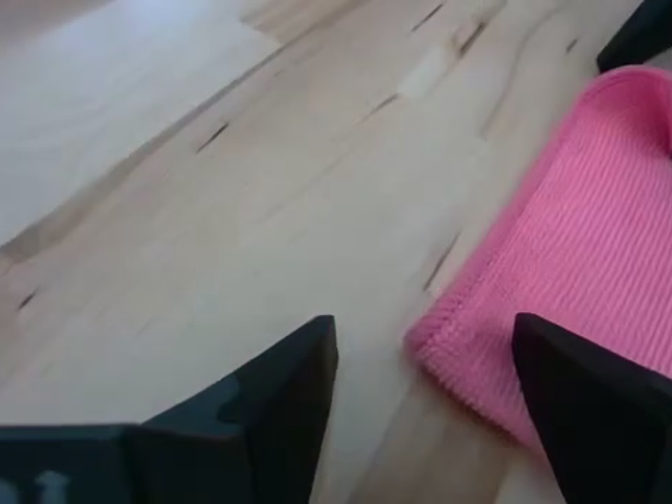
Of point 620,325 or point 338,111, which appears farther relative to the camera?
point 338,111

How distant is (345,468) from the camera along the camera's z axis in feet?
0.303

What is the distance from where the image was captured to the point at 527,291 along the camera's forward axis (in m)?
0.114

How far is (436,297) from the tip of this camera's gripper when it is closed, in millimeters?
11

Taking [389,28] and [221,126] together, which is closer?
[221,126]

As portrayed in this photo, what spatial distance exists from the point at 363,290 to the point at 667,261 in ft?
0.293

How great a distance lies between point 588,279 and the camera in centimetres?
11.7

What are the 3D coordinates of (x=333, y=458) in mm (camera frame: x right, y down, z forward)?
(0, 43, 93)

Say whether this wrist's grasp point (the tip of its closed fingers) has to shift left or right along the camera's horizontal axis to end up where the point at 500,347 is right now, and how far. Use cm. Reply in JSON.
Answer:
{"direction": "right", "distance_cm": 1.9}

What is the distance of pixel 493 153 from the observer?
13.8cm

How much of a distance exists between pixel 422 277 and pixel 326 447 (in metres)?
0.047

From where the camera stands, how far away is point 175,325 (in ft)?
0.347

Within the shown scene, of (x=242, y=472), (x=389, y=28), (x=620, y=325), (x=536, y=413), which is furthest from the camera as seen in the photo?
(x=389, y=28)

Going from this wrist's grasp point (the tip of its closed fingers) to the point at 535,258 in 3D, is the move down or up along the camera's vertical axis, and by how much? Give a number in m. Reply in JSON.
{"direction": "up", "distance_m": 0.018}

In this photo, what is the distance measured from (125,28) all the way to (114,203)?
7.0 cm

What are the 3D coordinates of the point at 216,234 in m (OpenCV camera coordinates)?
(-0.030, -0.004, 0.118)

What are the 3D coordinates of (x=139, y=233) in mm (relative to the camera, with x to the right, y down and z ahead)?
(-48, -5, 117)

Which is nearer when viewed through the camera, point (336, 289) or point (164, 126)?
point (336, 289)

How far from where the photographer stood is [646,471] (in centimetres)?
5.7

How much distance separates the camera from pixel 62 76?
14.2 cm

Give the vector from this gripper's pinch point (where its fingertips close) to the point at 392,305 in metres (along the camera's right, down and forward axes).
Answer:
(-0.007, -0.007, 0.003)

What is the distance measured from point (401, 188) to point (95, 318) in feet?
0.271

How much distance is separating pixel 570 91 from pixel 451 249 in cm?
8.6

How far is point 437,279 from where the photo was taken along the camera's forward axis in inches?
4.54

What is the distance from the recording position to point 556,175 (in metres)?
0.135

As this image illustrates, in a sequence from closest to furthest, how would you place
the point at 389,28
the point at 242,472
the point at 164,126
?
the point at 242,472, the point at 164,126, the point at 389,28

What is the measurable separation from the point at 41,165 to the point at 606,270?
15.4 cm
